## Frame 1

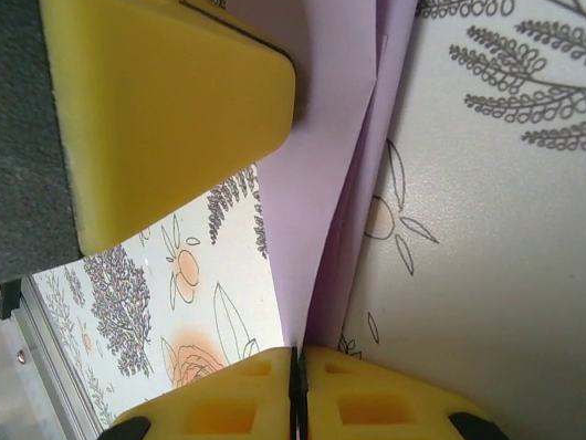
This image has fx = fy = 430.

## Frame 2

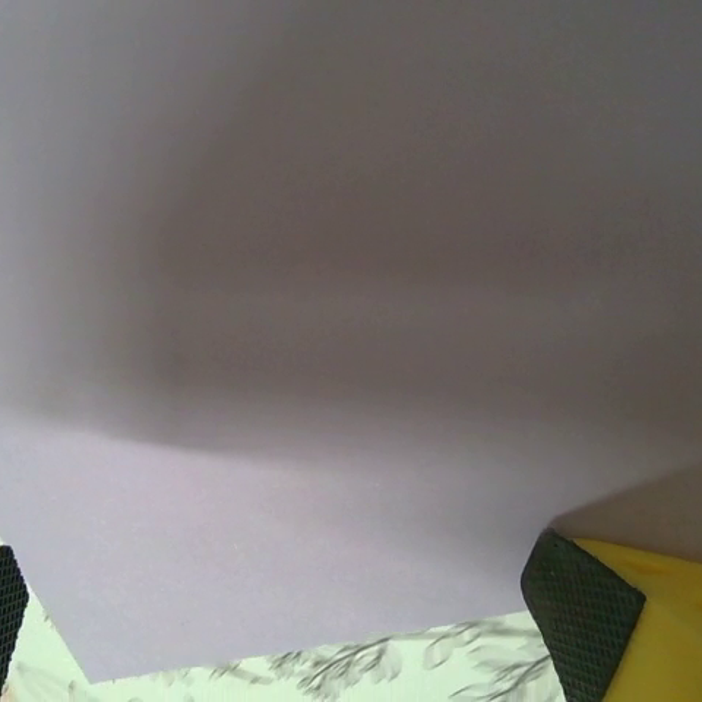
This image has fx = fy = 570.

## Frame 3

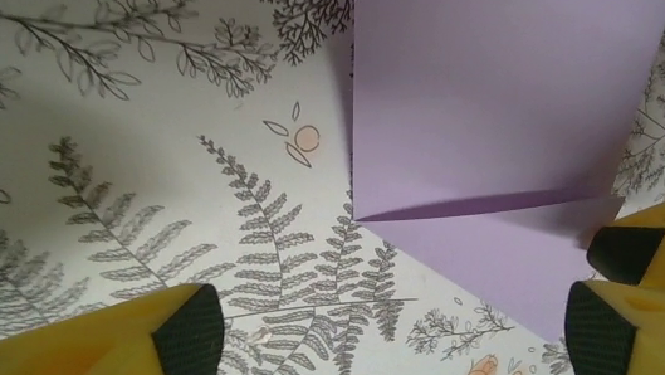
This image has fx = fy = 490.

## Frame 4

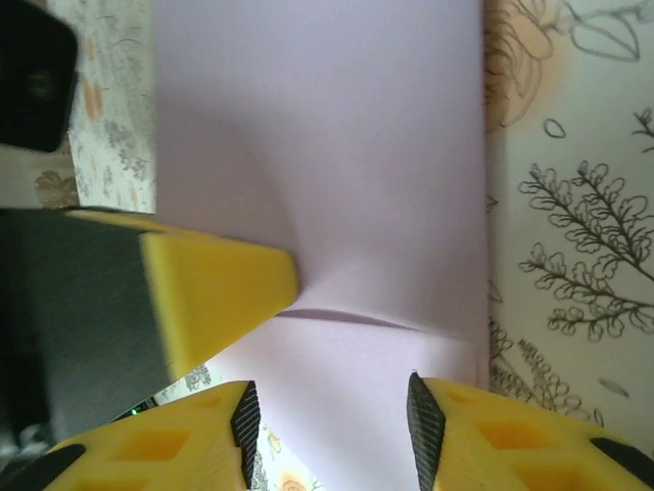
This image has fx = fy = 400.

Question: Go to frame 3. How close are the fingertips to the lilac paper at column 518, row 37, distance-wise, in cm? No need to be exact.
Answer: 8 cm

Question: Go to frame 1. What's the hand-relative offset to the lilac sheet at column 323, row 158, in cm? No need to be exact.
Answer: Right: 0 cm; up: 5 cm; forward: 0 cm

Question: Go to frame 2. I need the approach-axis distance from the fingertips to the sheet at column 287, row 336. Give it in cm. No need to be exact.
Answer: 2 cm

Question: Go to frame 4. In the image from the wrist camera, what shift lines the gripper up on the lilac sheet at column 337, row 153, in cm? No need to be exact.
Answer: Right: 0 cm; up: 5 cm

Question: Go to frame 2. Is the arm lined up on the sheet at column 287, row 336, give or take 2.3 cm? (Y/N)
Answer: N

